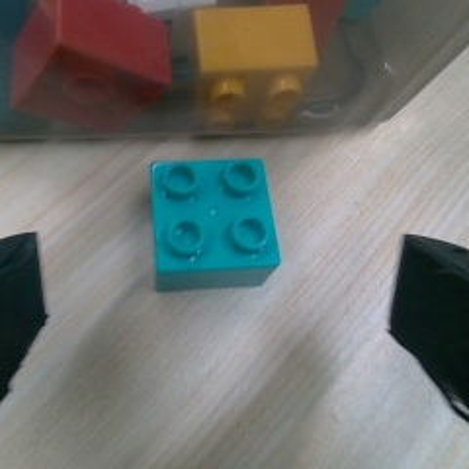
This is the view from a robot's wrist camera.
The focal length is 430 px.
[request] Let me know whether the teal brick located at (213, 223) exceeds 5.8 cm in width. True or false?
[reply] false
